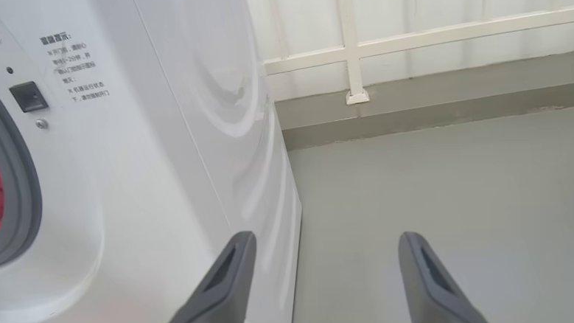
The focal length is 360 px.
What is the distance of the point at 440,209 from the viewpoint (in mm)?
710

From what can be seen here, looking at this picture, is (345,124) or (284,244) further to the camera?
(345,124)

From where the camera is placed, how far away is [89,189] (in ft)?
1.032

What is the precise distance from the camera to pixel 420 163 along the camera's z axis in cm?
86.5

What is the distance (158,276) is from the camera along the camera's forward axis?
353mm

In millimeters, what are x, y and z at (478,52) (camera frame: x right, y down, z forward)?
(587, -335, 1080)

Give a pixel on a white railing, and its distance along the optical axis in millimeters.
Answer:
[478,28], 925 millimeters

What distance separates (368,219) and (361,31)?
0.569 m

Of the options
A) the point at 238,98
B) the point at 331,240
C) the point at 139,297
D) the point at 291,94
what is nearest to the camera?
the point at 139,297

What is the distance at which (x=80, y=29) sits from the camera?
24.0 cm

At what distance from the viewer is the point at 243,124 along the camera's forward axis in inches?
18.63

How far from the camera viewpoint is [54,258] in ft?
1.249

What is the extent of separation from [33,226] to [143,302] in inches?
5.07

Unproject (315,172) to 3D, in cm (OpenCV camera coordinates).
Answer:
(7.3, 2.8, 94.3)

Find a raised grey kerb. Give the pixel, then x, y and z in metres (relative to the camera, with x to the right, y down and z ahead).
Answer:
(508, 85), at (0.614, -0.214, 0.968)

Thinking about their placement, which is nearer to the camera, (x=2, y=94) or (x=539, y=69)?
(x=2, y=94)

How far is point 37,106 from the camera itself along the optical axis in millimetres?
288

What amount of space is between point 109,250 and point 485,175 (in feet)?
2.423

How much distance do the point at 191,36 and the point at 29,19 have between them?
0.472 feet
